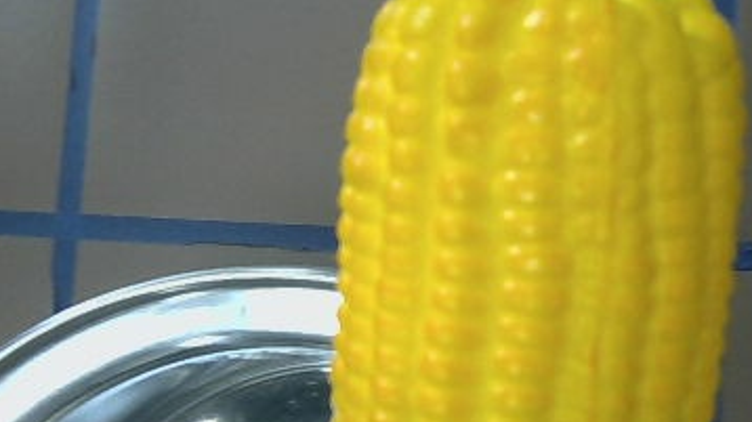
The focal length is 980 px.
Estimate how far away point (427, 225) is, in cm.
11.6
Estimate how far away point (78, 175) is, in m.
0.38
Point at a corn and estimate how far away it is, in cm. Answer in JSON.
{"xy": [542, 160], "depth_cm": 11.1}
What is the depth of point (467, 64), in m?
0.11
